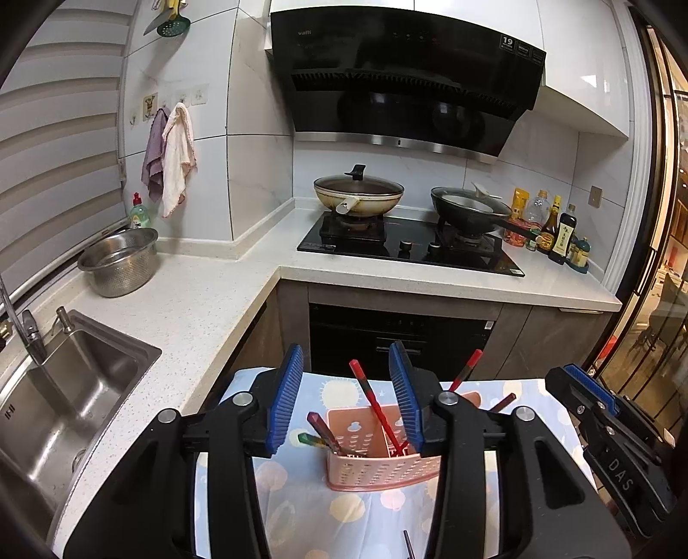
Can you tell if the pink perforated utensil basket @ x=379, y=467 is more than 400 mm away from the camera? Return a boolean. false
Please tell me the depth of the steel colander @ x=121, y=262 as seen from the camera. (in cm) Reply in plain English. The distance between the lens and the steel colander @ x=121, y=262 is 48.5 cm.
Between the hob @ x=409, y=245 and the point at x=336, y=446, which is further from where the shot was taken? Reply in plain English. For the point at x=336, y=446 versus the hob @ x=409, y=245, the deeper object is the hob @ x=409, y=245.
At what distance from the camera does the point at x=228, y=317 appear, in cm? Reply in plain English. The camera sees the point at x=228, y=317 at a depth of 50.0 cm.
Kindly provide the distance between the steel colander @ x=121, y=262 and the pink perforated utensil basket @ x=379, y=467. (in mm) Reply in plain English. In the real scene, the steel colander @ x=121, y=262 and the pink perforated utensil basket @ x=379, y=467 are separated by 691 mm, point to point.
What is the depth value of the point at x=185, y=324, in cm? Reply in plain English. Looking through the camera, the point at x=185, y=324 is about 46.7 cm away.
